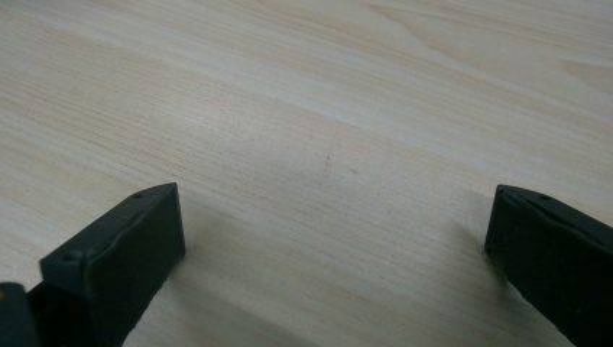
Prompt: How distant is the point at [243, 314] from the point at [526, 214]? Answer in m.
Response: roughly 0.077 meters

Prompt: depth from camera for the point at [119, 195]
Answer in m.
Response: roughly 0.105 meters

Prompt: Camera distance of the point at [288, 229]? Answer in m.
Response: roughly 0.100 meters

Prompt: Which has more distance from the camera: the point at [526, 214] or the point at [260, 284]?
Response: the point at [260, 284]

Prompt: camera distance: the point at [524, 234] less than the point at [188, 61]?
Response: yep

Prompt: Report the depth value at the point at [243, 314]. Answer in m.
Response: roughly 0.089 meters

Prompt: In three-dimensional space, how far apart are the point at [524, 234] and the point at [188, 61]? Answer in m.
Response: roughly 0.132 meters

